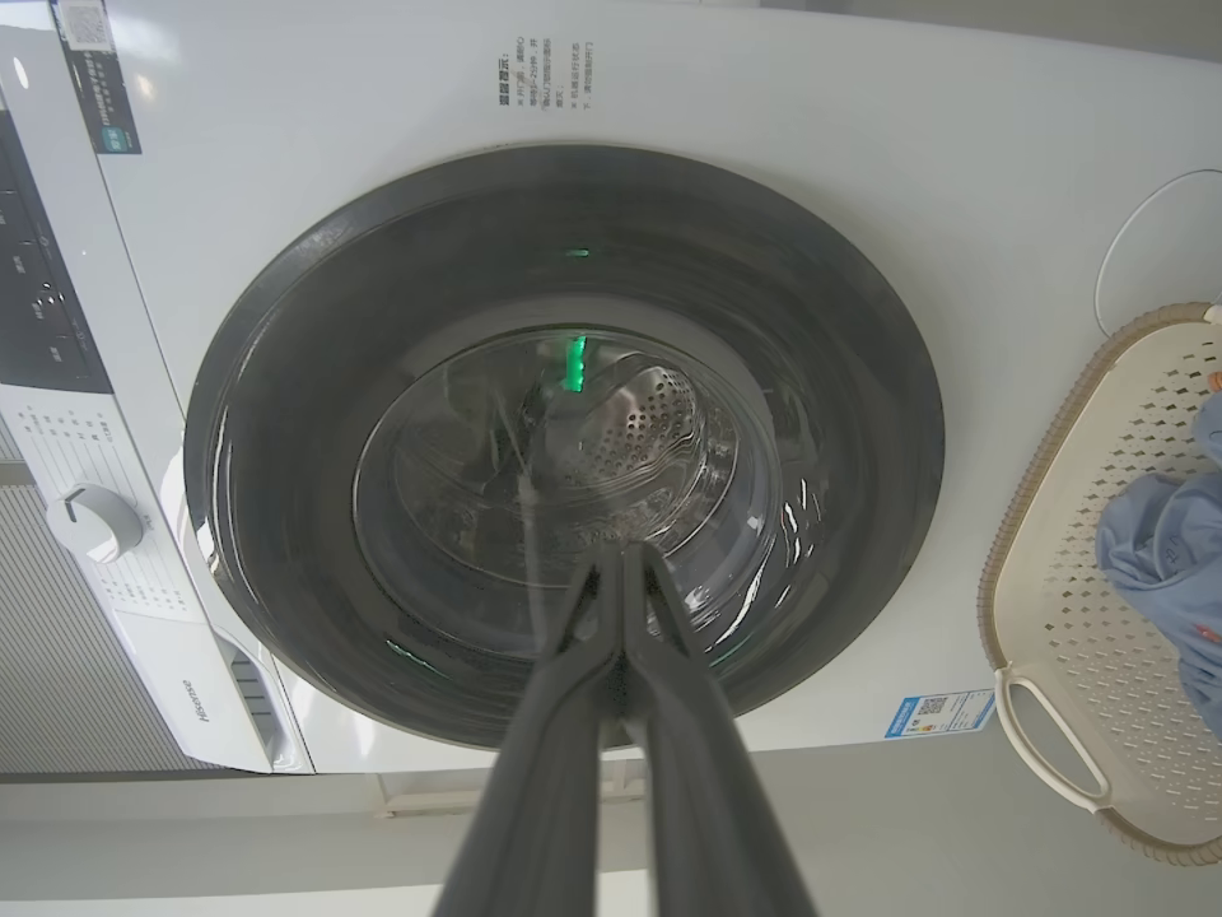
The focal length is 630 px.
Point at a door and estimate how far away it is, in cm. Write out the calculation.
Location: (301, 382)
Endpoints: (190, 493), (935, 385)
Size in the image = √((935 − 190)² + (493 − 385)²) = 753 px
Real size ≈ 43.7 cm
Distance = focal length × real size / size in the image = 630 × 43.7 / 753 = 36.6 cm
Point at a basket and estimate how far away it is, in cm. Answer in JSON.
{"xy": [1076, 536], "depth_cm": 46.2}
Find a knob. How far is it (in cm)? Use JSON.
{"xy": [94, 521], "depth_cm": 40.3}
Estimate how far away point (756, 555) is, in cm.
49.0
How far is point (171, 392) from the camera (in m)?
0.376
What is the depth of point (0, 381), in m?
0.365
